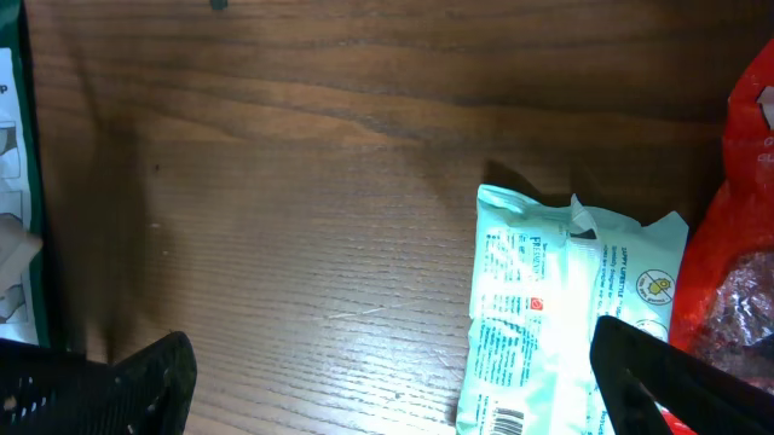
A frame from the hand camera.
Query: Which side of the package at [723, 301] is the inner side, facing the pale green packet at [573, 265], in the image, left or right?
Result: left
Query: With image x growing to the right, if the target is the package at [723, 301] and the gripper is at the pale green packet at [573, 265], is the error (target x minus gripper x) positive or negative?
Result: positive
